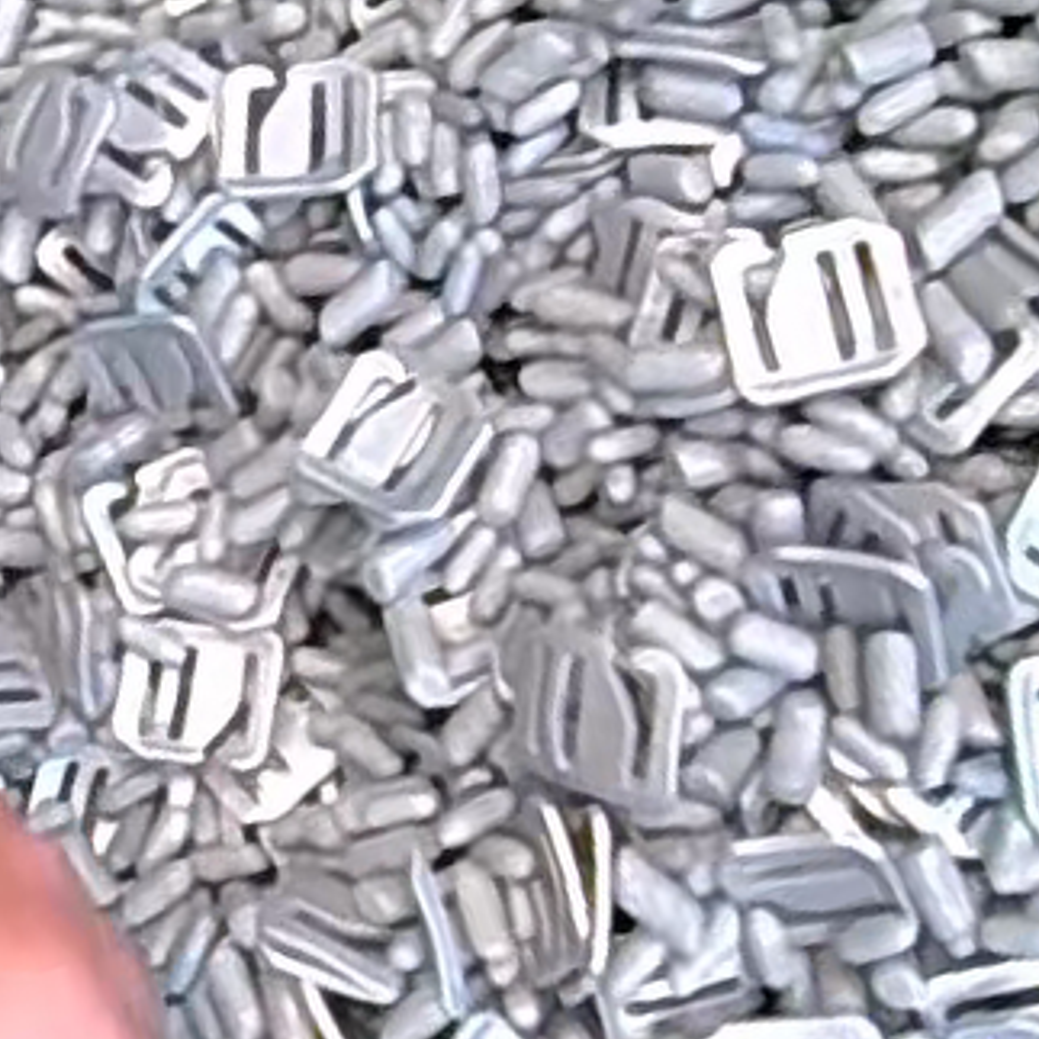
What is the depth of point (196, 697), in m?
0.411
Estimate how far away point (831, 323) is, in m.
0.345
